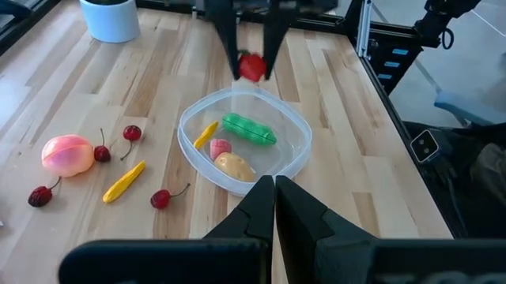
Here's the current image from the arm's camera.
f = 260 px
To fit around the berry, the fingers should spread 2.8 cm.
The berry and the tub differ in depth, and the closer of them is the berry.
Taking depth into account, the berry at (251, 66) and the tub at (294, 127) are 20.4 cm apart.
